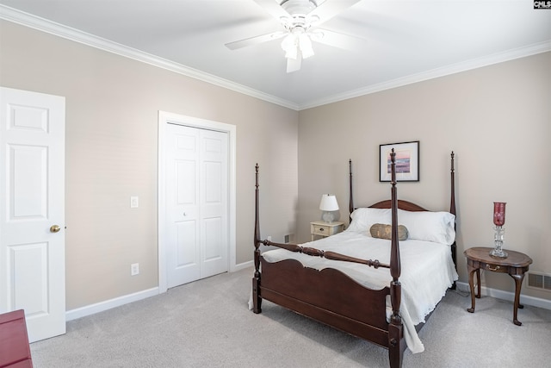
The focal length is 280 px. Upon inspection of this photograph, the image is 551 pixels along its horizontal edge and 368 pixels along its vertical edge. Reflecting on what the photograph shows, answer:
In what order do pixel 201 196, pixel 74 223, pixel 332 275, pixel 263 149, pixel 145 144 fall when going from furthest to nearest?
pixel 263 149 → pixel 201 196 → pixel 145 144 → pixel 74 223 → pixel 332 275

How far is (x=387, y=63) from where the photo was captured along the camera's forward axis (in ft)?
10.8

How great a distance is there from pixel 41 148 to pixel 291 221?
360 centimetres

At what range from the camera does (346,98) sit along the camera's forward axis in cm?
438

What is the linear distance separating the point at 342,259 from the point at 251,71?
259cm

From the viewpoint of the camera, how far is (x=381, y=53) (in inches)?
120

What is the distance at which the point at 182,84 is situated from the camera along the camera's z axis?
3.47 metres

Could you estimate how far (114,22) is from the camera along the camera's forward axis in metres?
2.48

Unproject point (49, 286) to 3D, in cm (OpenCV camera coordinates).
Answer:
(-193, 88, 236)

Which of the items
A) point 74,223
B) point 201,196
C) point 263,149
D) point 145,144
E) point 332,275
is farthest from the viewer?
point 263,149

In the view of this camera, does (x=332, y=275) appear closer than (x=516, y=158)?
Yes

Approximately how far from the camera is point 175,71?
3383 mm

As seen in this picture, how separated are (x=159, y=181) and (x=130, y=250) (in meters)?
0.82

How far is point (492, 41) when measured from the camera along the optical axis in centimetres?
279

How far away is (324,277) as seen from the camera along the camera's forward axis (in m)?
2.23

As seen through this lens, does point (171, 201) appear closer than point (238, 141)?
Yes

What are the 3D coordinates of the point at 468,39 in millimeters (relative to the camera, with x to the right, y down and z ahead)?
(1917, -1435, 2742)

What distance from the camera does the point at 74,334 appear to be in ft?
7.85

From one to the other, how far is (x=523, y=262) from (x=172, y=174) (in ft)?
12.4

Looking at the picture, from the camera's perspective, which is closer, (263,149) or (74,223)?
(74,223)

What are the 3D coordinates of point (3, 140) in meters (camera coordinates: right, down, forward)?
(-2.14, -0.34, 2.17)

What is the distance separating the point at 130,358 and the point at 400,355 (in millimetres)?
1942

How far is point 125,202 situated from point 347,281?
7.90 feet
